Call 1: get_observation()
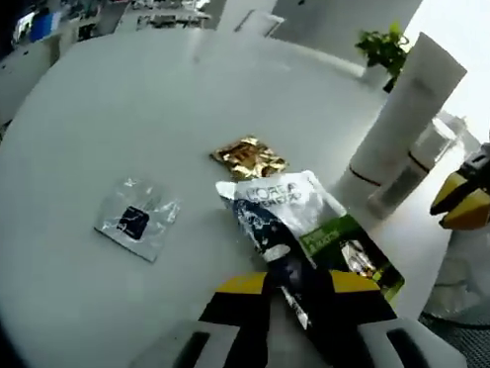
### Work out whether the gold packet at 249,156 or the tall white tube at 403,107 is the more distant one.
the gold packet

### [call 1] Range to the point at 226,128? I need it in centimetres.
25 centimetres

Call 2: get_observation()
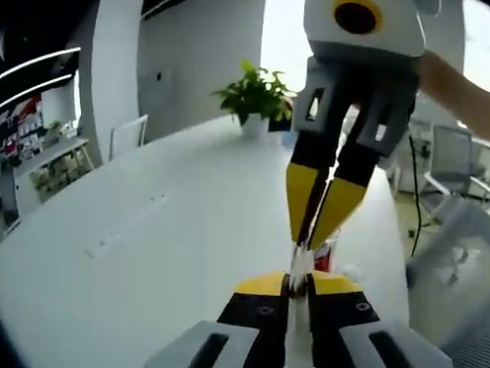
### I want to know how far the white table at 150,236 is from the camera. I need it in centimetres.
41 centimetres

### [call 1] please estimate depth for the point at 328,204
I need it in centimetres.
18 centimetres

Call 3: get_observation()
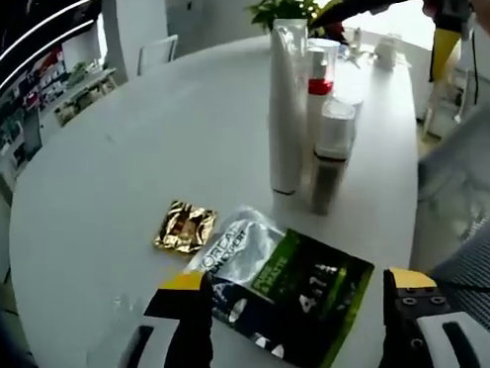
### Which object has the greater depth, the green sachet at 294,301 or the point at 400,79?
the point at 400,79

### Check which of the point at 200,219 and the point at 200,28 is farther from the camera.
the point at 200,28

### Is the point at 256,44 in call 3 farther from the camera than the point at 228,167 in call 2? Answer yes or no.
yes

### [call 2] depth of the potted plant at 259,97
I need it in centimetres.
91 centimetres

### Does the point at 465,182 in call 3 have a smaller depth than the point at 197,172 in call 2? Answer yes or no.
yes

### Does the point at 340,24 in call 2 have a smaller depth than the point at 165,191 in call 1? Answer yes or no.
yes

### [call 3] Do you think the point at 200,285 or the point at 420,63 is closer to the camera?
the point at 200,285

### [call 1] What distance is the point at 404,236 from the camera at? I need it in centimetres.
18 centimetres

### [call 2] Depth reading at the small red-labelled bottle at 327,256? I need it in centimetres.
17 centimetres

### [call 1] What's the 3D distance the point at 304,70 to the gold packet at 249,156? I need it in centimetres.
50 centimetres

